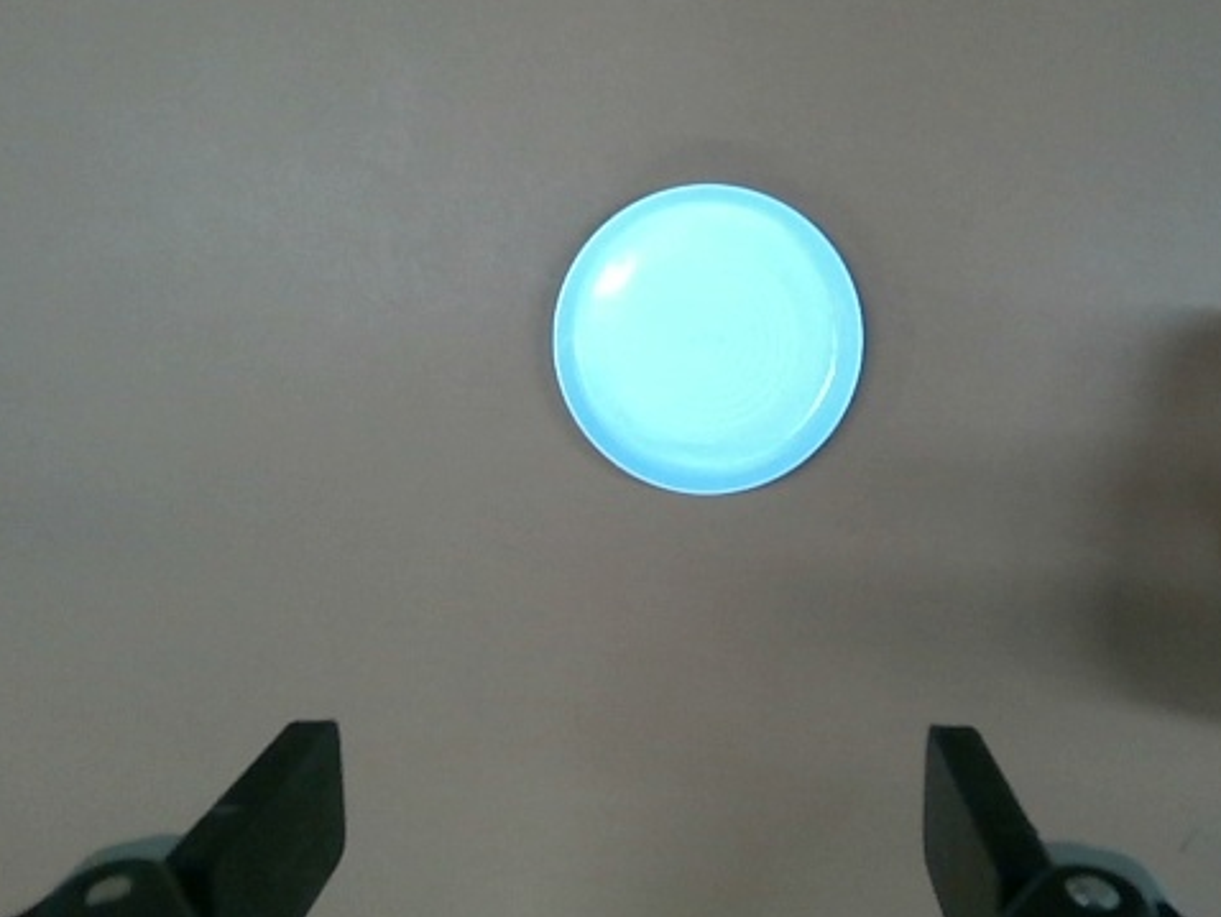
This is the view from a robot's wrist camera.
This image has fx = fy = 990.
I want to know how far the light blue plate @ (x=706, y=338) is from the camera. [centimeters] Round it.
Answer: 61
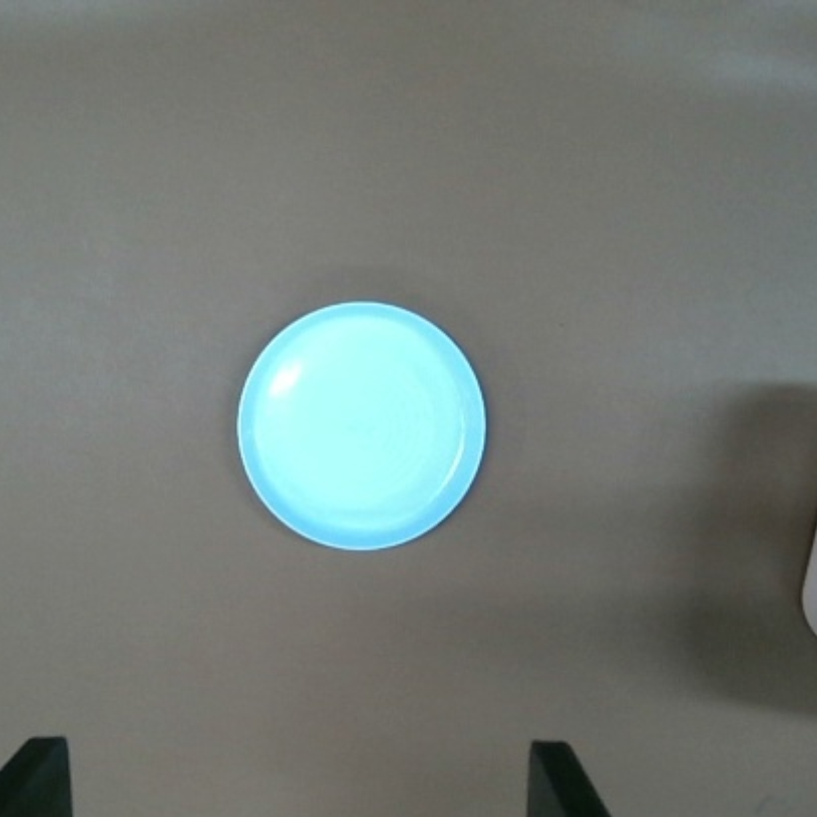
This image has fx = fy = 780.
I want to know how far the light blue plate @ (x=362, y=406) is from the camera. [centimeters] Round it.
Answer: 60
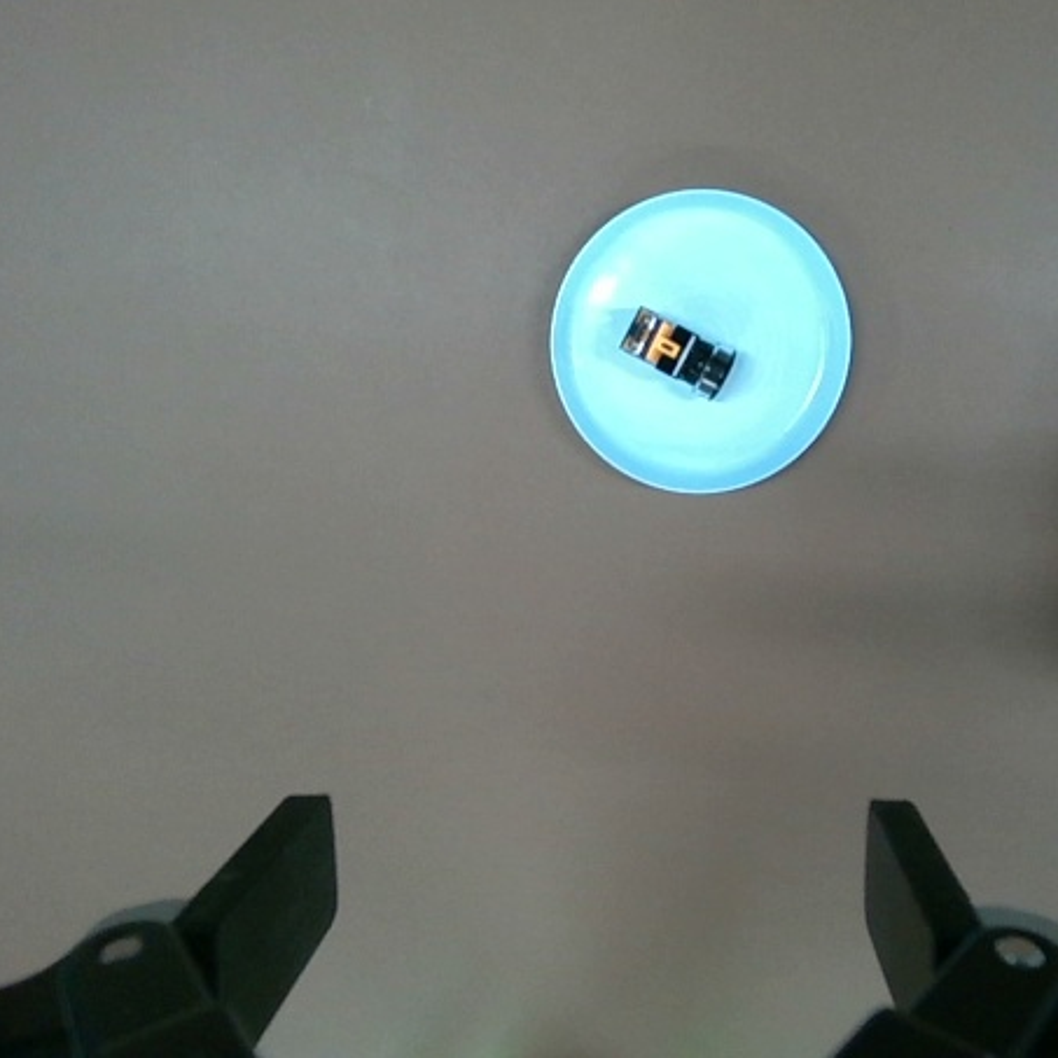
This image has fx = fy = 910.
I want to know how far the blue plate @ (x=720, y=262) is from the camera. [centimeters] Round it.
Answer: 56
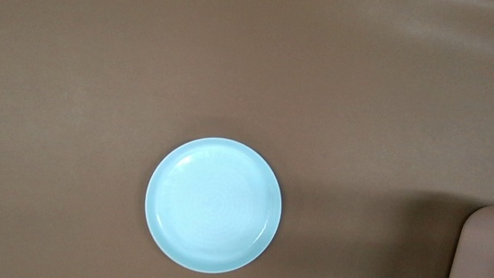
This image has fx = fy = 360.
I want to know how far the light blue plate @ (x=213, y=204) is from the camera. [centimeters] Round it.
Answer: 50
